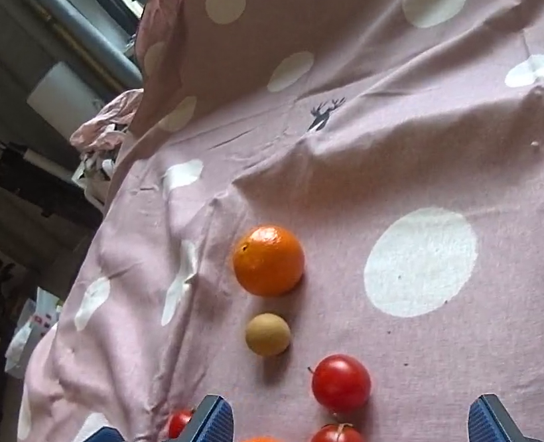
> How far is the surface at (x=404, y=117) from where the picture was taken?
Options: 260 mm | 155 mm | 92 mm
260 mm
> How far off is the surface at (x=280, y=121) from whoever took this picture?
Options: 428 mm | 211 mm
428 mm
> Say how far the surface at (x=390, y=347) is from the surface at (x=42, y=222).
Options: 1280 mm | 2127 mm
2127 mm
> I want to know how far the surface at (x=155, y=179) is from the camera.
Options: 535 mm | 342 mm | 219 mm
535 mm
